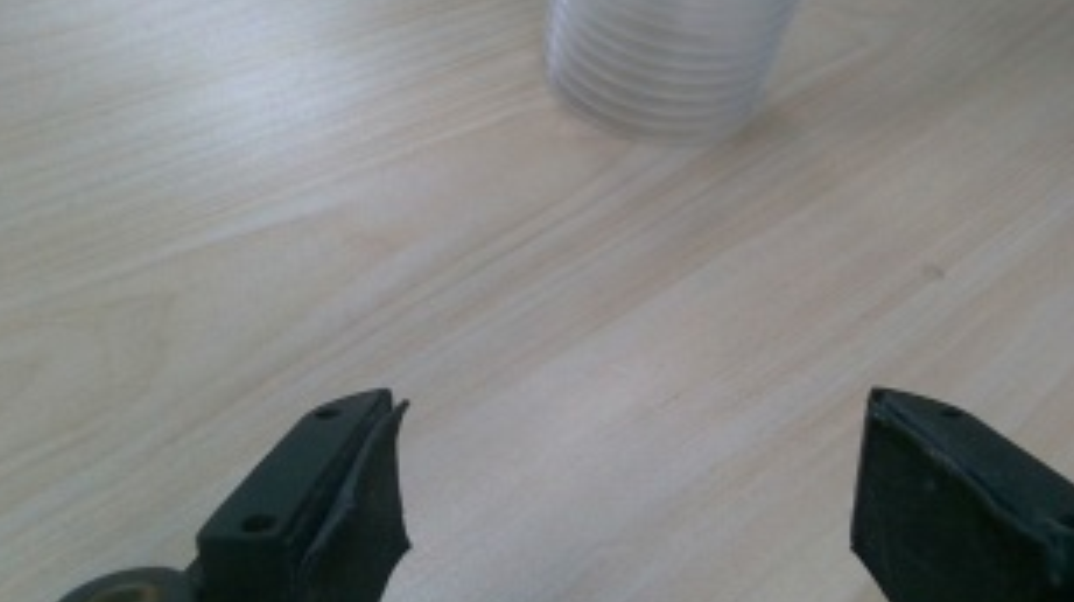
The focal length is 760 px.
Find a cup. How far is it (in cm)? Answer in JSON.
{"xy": [662, 36], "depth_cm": 20.0}
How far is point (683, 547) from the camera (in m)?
0.16
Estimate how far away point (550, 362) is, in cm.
17.8
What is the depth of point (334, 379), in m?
0.17
